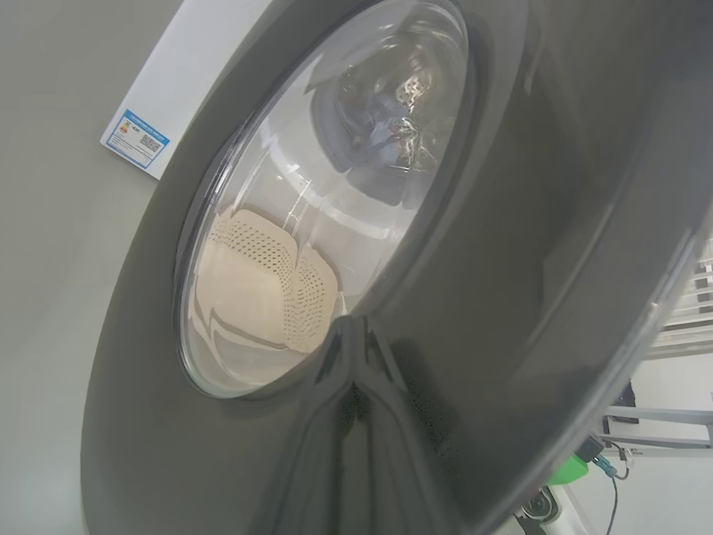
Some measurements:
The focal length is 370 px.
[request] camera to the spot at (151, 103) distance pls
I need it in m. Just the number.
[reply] 0.473
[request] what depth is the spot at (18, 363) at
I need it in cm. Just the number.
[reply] 45.1
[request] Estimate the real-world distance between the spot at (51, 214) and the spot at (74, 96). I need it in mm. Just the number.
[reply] 216
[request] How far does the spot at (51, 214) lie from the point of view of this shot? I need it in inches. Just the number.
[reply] 20.5
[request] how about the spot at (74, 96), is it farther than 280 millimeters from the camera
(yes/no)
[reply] yes
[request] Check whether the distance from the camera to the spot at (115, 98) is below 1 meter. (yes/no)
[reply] yes
